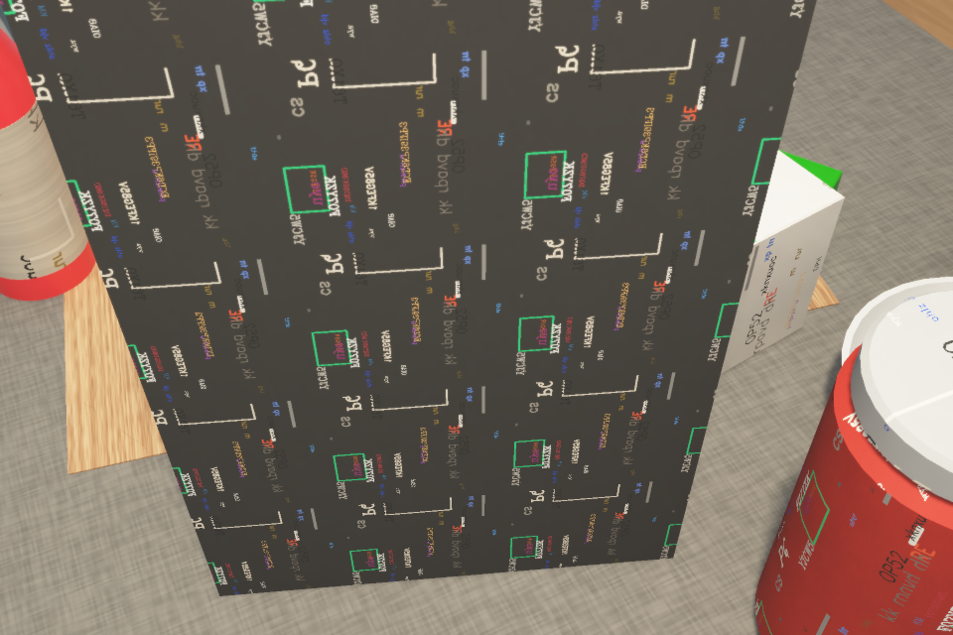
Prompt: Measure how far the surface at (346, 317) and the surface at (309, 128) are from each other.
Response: 6.8 centimeters.

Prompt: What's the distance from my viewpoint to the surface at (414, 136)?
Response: 26.2 centimeters.

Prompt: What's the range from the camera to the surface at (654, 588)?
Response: 41.8 centimeters.

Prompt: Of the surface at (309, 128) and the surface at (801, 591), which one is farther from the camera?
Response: The surface at (801, 591).

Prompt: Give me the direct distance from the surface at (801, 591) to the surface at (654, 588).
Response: 7.6 centimeters.

